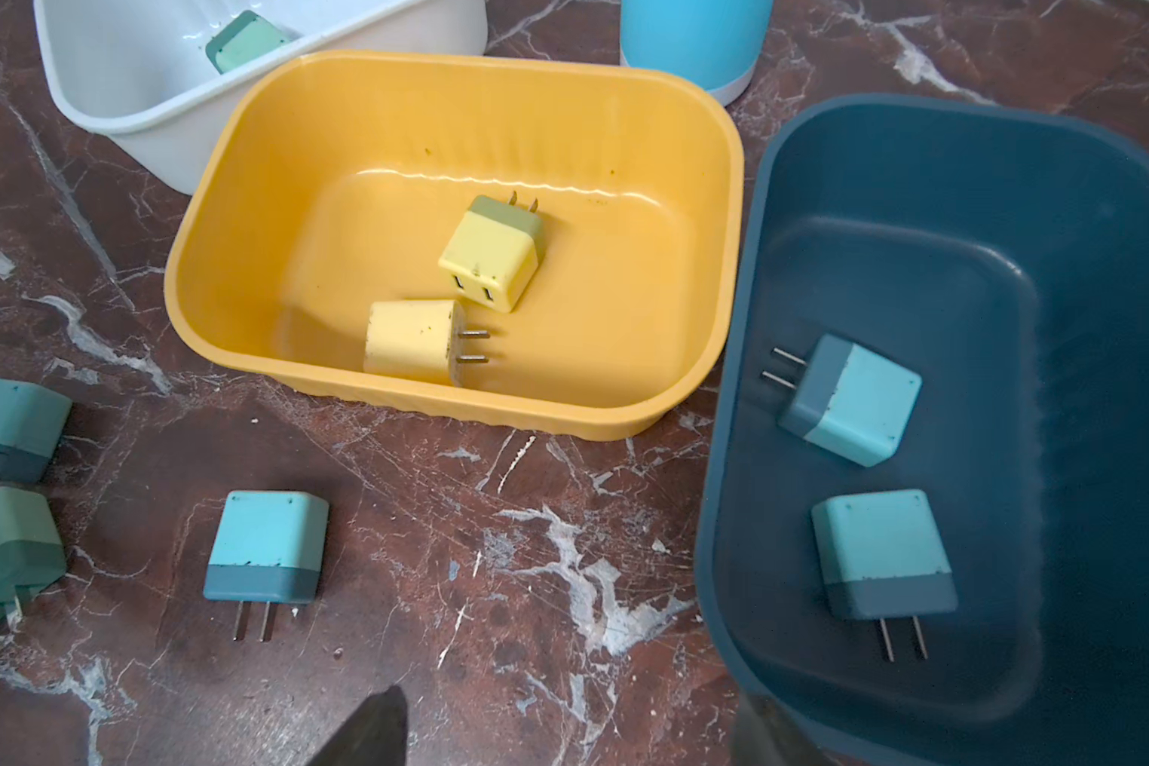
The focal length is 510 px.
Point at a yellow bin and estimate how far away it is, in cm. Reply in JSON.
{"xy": [363, 145], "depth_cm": 29.3}
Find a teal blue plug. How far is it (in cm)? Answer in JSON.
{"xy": [268, 549], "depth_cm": 22.5}
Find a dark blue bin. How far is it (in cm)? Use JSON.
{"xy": [986, 242], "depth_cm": 25.8}
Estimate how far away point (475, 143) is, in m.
0.284
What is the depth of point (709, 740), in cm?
21.4
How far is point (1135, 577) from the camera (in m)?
0.183
